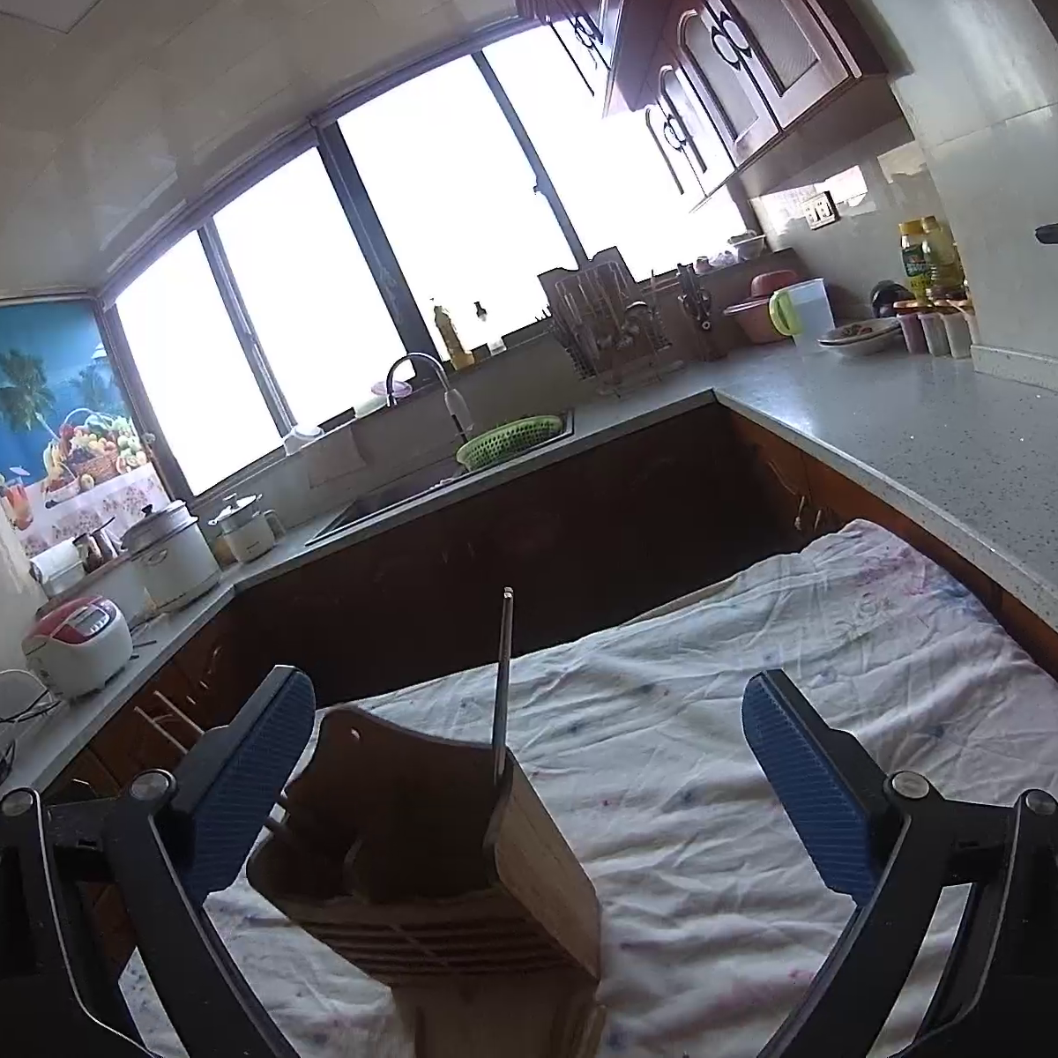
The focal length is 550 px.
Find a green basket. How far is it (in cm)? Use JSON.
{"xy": [510, 439], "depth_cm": 134.5}
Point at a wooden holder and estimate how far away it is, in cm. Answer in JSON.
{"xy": [422, 868], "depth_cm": 20.7}
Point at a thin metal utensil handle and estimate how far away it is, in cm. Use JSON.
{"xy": [501, 702], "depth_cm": 22.0}
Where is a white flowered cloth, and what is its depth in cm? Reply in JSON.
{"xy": [721, 920], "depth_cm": 21.8}
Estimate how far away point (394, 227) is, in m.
1.759
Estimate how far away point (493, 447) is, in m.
1.361
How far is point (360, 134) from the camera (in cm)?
163.5
